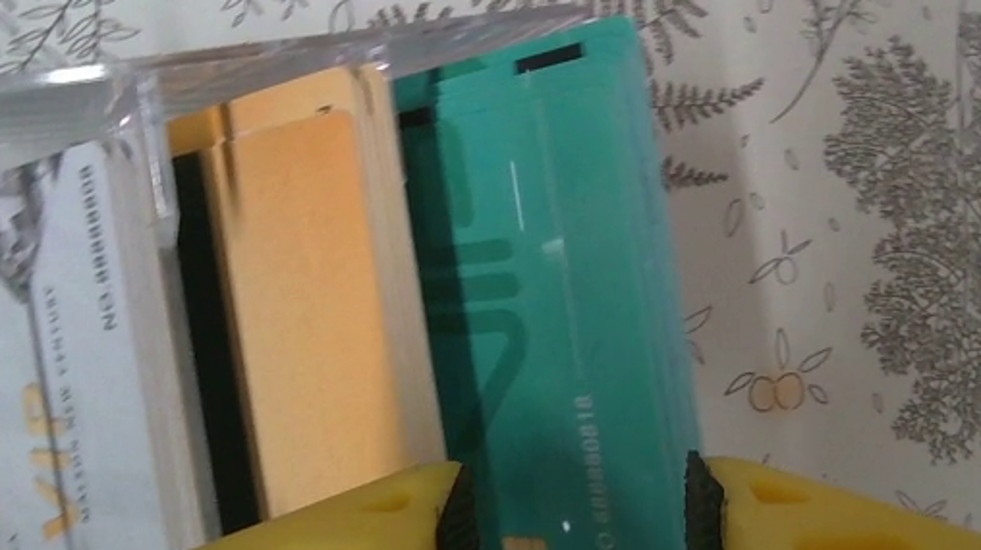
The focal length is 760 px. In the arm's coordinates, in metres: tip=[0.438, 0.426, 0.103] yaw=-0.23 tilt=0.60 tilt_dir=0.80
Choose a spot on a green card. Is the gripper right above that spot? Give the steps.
Green card: at (551, 305)
Where the gripper would land: (521, 443)
Gap right in the image: about 0.004 m
Gap up in the image: about 0.022 m
Image right, in the arm's axes = (cos(yaw), sin(yaw)) = (cos(-0.23), sin(-0.23)) = (0.974, -0.228)
Image up, in the arm's axes = (-sin(yaw), cos(yaw)) = (0.228, 0.974)
Move = gap right * image right + gap up * image up = 0.004 * (0.974, -0.228) + 0.022 * (0.228, 0.974) = (0.009, 0.021) m
Target = tip + move = (0.438, 0.426) + (0.009, 0.021) = (0.447, 0.447) m
Distance to move = sqrt(0.009^2 + 0.021^2) = 0.023 m
Lined up (within 0.02 m)? 0.023 >= 0.02, so no
